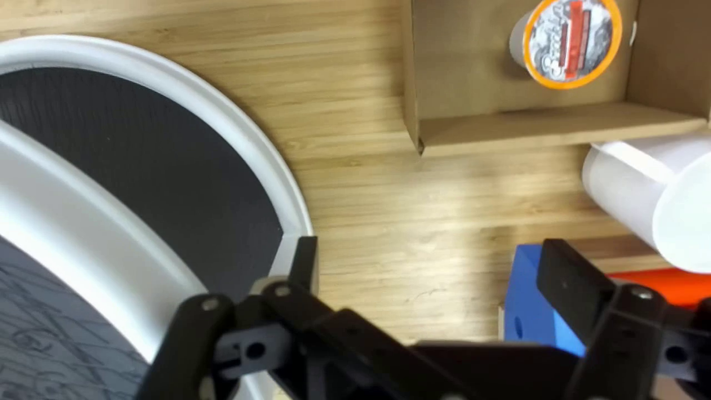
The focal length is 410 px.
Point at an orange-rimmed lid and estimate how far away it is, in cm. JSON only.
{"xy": [574, 26], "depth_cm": 21.0}
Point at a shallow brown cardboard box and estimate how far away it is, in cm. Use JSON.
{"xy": [480, 109], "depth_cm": 27.3}
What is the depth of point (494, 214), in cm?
29.9
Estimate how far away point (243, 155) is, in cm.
25.7
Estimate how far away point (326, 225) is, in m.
0.305
